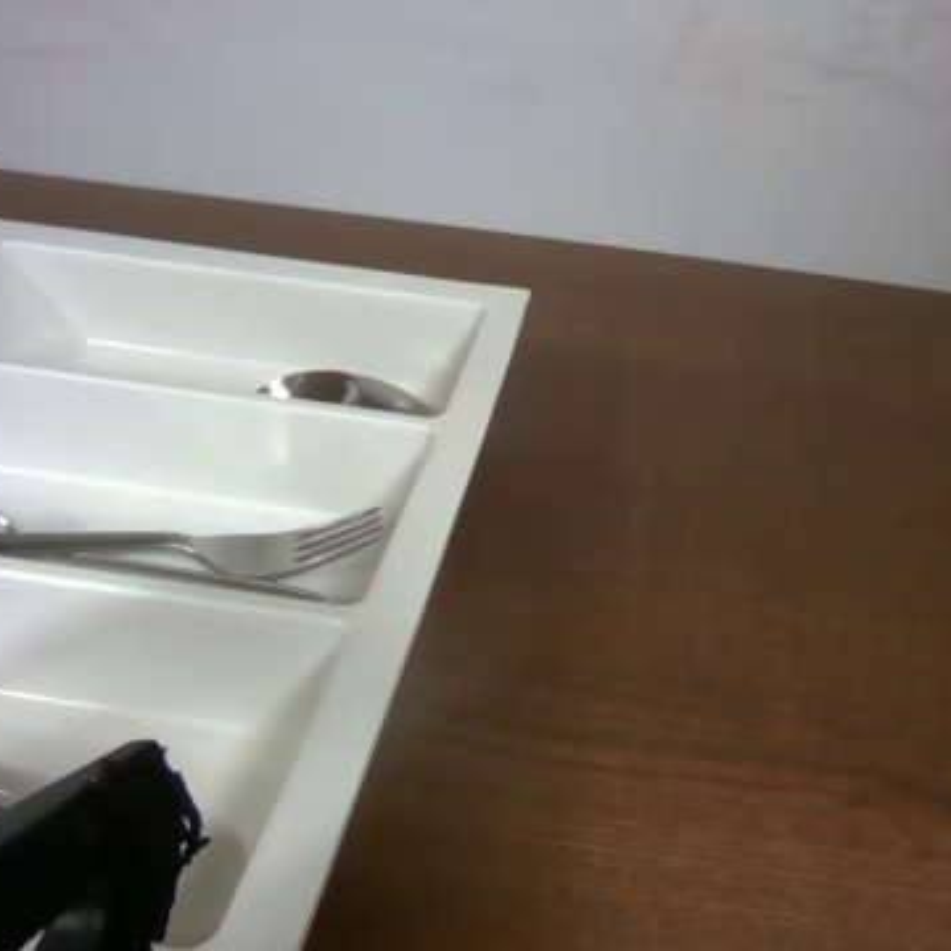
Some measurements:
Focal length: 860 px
Does the metal fork located at [268, 556] sit on the left-hand side of the gripper in this picture?
Answer: yep
Along the approach vector, what's the offset from the TCP to the metal fork located at [268, 556]? No need to be exact. Write numbers in words.
Answer: eight inches
